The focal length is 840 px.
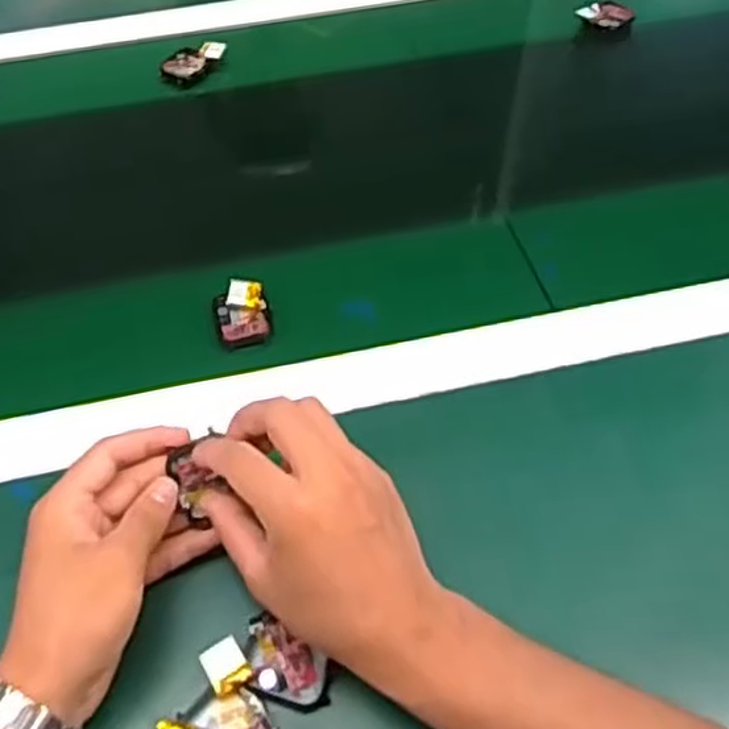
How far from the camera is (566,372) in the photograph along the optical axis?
558 millimetres

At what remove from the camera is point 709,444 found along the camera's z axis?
0.525 metres

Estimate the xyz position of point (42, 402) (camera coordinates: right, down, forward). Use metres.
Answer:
(-0.224, 0.023, 0.584)

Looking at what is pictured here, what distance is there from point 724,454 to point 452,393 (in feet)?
0.514

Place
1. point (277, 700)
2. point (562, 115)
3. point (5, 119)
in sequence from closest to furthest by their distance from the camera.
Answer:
point (277, 700) < point (5, 119) < point (562, 115)

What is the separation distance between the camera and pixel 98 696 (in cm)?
42.2

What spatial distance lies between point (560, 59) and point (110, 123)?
472mm

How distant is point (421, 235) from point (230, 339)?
171mm

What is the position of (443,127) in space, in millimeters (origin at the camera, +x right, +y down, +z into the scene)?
(103, -320, 1091)

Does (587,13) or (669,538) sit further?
(587,13)

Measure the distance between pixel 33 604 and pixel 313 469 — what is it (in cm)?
14.2

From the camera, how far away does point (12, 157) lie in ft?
2.489

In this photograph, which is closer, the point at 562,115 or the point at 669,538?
the point at 669,538

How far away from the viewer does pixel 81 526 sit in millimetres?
426

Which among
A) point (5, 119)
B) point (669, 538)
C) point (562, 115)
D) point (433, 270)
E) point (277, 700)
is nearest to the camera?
point (277, 700)

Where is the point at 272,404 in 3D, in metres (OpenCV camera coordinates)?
(-0.047, 0.016, 0.428)

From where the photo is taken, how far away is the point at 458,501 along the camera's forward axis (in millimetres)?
516

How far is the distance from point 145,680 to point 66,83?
1.650 feet

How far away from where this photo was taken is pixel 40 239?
2.613 feet

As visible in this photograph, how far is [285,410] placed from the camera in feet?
1.396

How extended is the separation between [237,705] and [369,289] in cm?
27.3

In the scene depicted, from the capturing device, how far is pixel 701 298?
1.942 ft
